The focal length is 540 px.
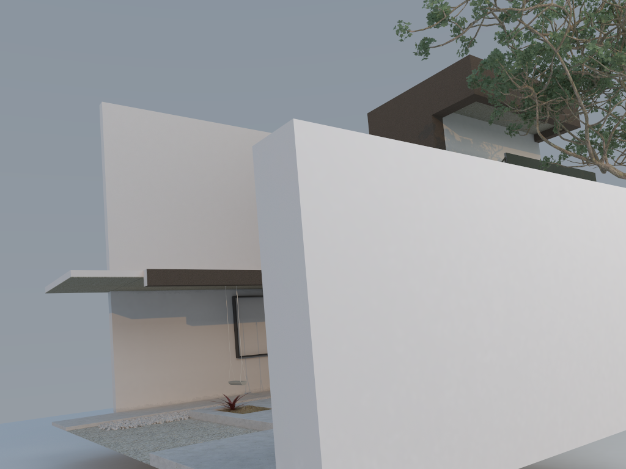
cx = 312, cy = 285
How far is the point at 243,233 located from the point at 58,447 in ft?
18.6

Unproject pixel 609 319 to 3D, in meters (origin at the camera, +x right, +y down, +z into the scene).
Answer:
(2.77, 0.31, 5.04)

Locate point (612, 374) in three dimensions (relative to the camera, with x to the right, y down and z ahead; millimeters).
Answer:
(2751, 819, 4951)

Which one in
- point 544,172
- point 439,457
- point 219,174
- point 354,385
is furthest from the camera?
point 219,174

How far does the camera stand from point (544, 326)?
4.40m

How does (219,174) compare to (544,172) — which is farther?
(219,174)

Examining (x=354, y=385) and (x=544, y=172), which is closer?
(x=354, y=385)

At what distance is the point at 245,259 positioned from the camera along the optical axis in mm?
11591

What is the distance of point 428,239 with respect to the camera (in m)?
3.71

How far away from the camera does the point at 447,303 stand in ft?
12.3

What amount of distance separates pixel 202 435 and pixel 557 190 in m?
4.83

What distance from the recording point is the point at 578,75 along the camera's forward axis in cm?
783

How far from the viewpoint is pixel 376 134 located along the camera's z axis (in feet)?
37.9

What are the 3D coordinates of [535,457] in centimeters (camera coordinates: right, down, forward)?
(169, 131, 410)

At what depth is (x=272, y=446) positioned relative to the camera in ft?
16.3

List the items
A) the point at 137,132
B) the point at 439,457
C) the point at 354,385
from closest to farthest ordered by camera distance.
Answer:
the point at 354,385 < the point at 439,457 < the point at 137,132

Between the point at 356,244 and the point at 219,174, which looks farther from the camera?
the point at 219,174

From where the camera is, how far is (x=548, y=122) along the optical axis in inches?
441

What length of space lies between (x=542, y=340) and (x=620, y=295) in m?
1.48

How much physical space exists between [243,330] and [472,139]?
6129 millimetres

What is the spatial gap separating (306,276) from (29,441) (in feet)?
37.0

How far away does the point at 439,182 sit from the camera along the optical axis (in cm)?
385

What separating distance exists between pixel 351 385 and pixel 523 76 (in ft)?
21.1
